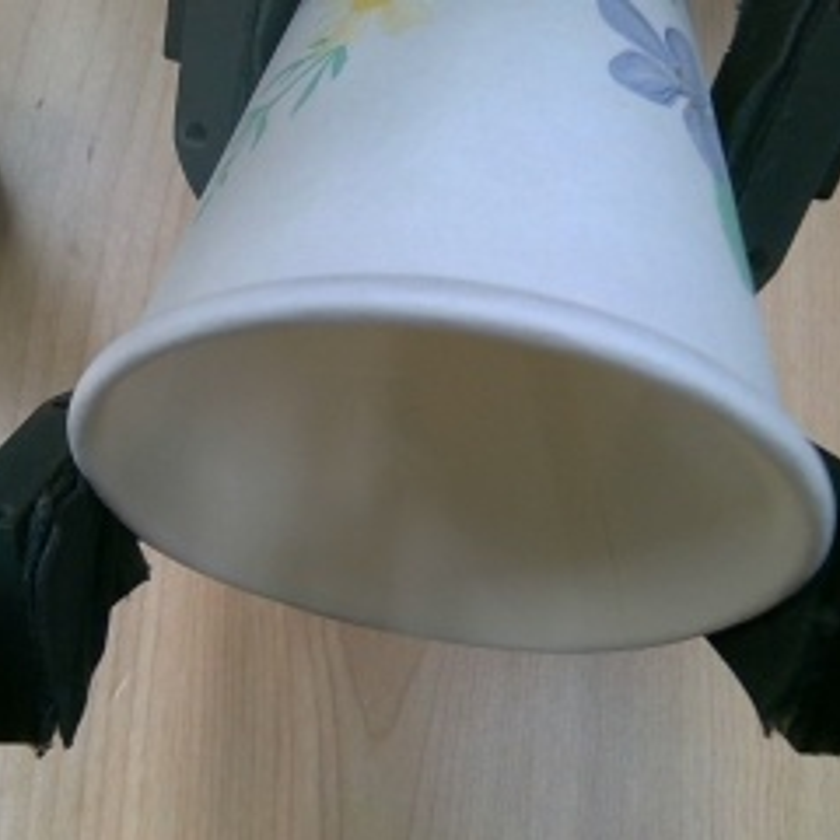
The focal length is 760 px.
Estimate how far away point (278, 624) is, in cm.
16.9
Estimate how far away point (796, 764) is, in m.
0.178
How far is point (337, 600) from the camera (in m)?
0.100
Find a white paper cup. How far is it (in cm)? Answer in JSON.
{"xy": [411, 299], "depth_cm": 5.1}
